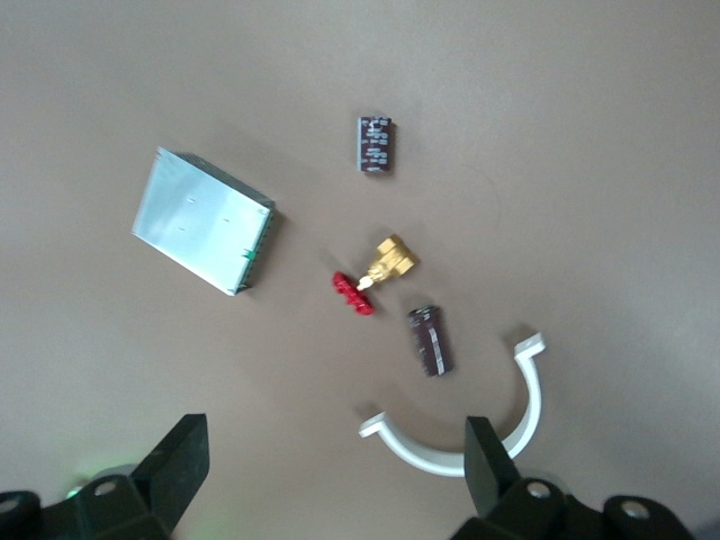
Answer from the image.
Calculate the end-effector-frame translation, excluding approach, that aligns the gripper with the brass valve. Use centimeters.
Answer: right 2.2, up 4.1
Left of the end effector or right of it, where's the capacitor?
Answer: right
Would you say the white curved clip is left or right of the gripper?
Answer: right
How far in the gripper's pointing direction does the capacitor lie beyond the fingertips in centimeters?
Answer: 23.9
